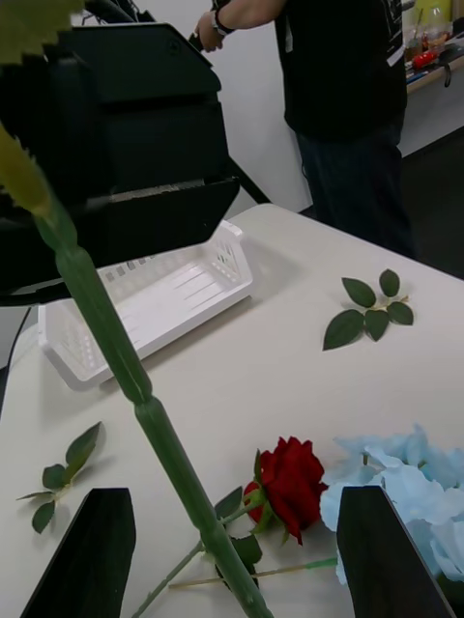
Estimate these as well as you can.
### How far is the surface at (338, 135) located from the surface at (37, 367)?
roughly 93.9 centimeters

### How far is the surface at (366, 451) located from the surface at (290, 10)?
roughly 101.8 centimeters

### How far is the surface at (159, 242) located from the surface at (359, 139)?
roughly 105.4 centimeters

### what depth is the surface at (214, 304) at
roughly 62.8 centimeters

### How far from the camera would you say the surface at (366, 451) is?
roughly 28.1 centimeters

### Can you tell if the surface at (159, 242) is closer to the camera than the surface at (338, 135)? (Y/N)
Y

